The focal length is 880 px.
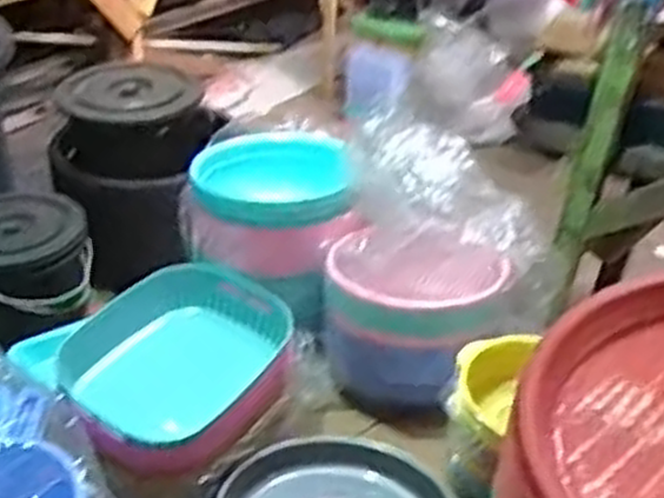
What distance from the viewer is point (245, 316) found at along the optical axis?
1.238 meters

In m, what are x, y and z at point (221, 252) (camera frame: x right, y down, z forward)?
(-0.178, 0.006, 1.417)

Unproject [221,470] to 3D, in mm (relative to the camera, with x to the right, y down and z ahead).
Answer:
(-136, 276, 1075)

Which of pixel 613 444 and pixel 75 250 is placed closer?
pixel 613 444

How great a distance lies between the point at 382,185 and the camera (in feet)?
4.161

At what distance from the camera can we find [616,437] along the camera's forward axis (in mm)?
651

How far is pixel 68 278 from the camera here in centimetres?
188.3

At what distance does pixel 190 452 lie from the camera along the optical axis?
1052 mm

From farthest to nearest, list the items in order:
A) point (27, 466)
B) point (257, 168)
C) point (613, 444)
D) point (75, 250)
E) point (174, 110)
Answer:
point (174, 110) → point (75, 250) → point (257, 168) → point (27, 466) → point (613, 444)

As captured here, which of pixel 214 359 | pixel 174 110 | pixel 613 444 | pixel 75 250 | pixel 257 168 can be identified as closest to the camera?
pixel 613 444

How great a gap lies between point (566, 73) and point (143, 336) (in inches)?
45.28

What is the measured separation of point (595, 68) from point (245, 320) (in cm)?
95.3

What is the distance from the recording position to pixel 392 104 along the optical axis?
1.373m

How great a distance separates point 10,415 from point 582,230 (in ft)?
4.282

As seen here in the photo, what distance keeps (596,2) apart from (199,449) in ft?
3.849

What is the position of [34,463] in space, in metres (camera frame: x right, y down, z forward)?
(-0.339, 0.244, 0.958)

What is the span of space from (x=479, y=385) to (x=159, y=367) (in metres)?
0.427

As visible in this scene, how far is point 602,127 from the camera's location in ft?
6.023

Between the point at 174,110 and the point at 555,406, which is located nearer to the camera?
the point at 555,406

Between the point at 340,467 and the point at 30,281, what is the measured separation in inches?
39.27

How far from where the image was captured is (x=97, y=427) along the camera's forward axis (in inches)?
39.32

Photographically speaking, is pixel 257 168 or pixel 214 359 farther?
pixel 257 168

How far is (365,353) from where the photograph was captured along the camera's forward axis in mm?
1336
